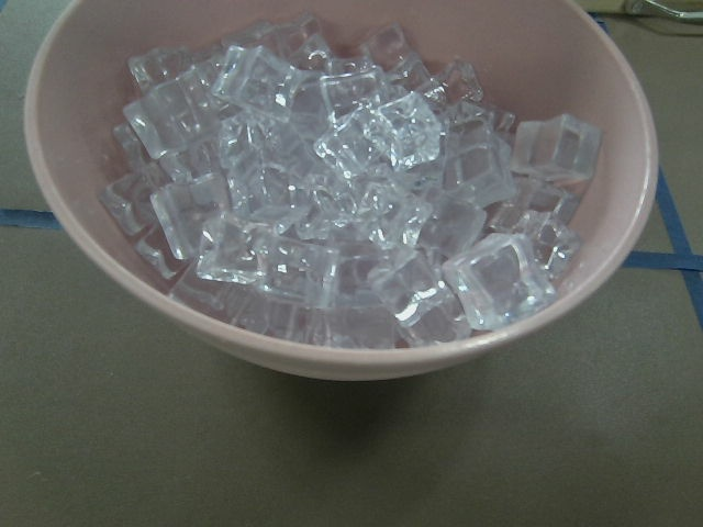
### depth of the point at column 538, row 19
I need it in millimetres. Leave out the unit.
212

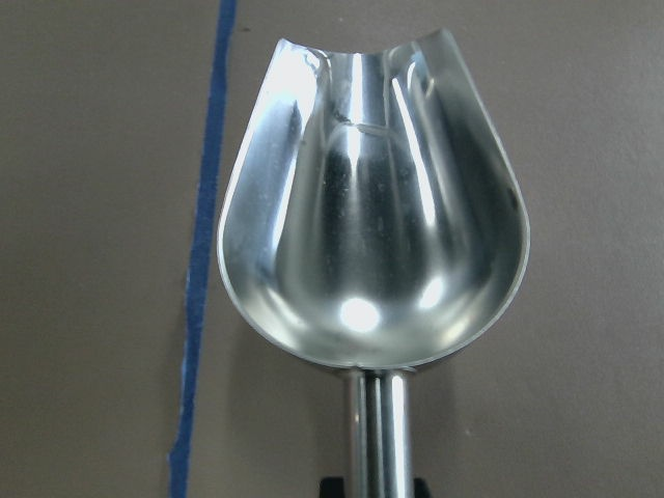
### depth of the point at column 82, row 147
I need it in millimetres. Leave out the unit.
251

